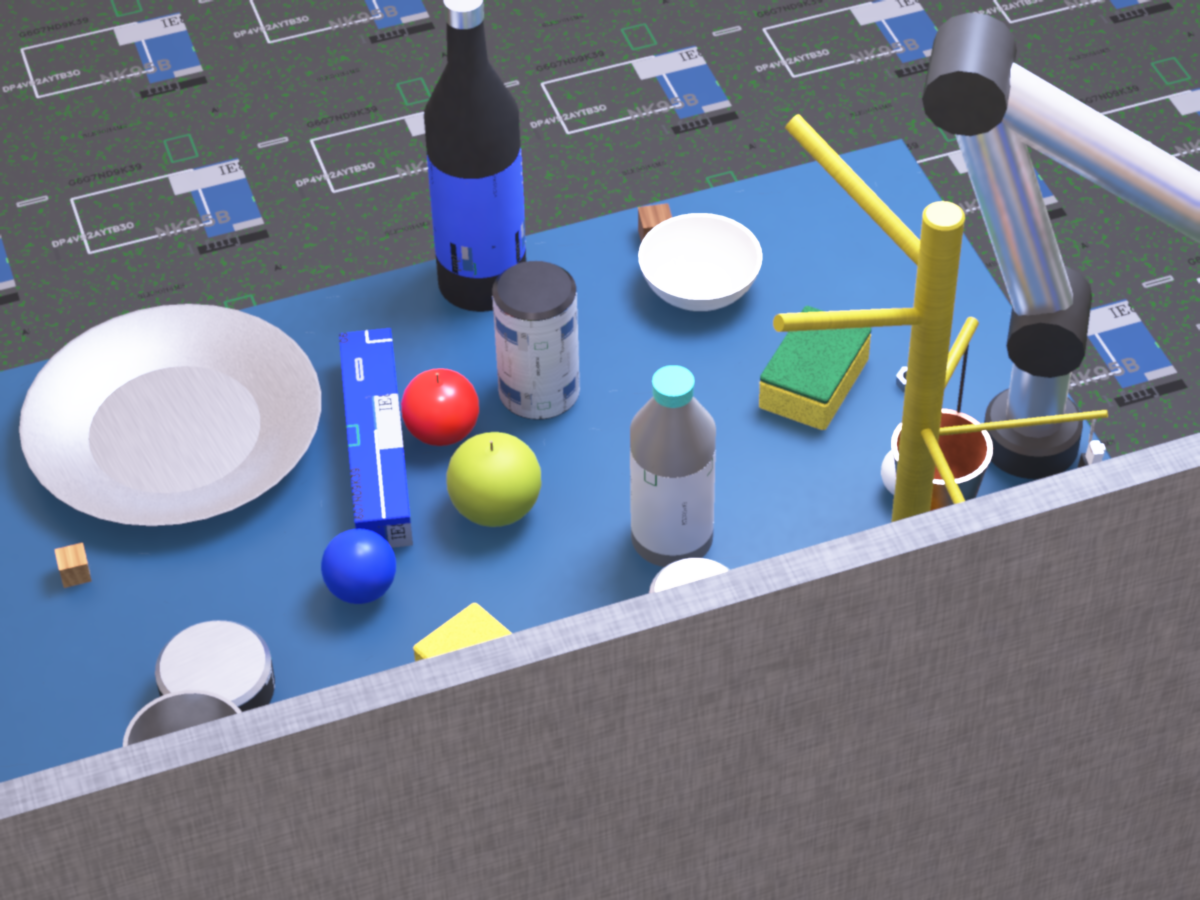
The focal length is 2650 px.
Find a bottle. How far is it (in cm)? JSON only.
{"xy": [473, 166], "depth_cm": 210.6}
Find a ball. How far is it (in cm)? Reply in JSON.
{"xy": [358, 566], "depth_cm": 198.1}
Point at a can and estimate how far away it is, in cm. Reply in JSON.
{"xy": [536, 339], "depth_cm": 207.1}
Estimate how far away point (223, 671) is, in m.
1.936
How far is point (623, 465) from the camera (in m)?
2.111
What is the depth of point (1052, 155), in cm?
188.8
